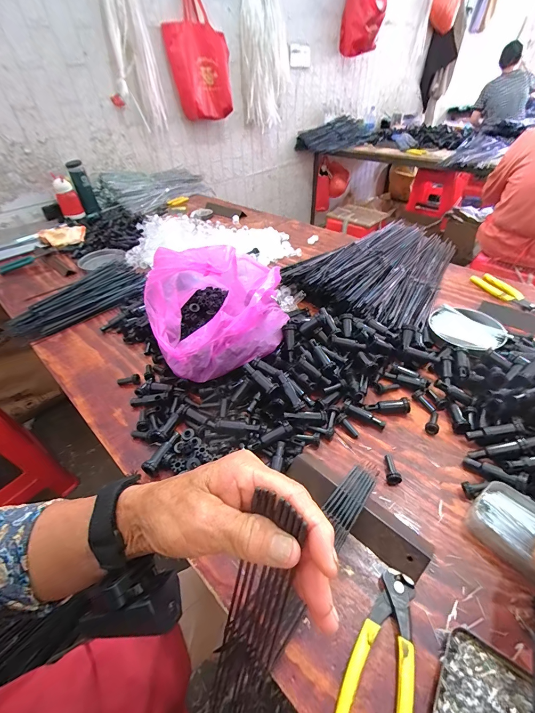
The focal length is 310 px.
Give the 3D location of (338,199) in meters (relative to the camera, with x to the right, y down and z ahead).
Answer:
(0.556, -1.232, 2.435)

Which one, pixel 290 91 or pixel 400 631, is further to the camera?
pixel 290 91

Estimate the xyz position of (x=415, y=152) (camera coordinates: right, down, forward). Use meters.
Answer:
(0.920, -1.271, 1.936)

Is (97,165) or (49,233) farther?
(97,165)

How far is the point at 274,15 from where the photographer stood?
157.1 centimetres

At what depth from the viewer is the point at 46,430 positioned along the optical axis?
138.7 cm

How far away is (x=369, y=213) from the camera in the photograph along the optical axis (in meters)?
1.88

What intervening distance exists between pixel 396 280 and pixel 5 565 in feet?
2.55

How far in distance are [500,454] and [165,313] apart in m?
0.53

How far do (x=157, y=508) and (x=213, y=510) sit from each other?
0.04 meters

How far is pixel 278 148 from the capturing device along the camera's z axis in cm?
203.3

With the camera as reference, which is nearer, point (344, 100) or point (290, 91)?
point (290, 91)

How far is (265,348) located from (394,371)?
223 millimetres

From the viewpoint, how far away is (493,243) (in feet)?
4.39

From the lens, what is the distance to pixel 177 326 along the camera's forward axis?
0.56 m

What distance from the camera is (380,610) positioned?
1.013 feet

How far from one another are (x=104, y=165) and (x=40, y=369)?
0.99 m

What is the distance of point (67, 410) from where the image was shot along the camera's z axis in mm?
1429

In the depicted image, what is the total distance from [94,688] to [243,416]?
382mm

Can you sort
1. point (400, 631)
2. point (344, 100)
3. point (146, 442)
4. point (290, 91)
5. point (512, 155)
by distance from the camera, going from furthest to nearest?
point (344, 100), point (290, 91), point (512, 155), point (146, 442), point (400, 631)

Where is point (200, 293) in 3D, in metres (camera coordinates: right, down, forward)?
(-0.134, -0.127, 0.624)

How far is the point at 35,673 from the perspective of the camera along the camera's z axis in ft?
1.39

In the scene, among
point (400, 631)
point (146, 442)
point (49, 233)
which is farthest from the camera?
point (49, 233)
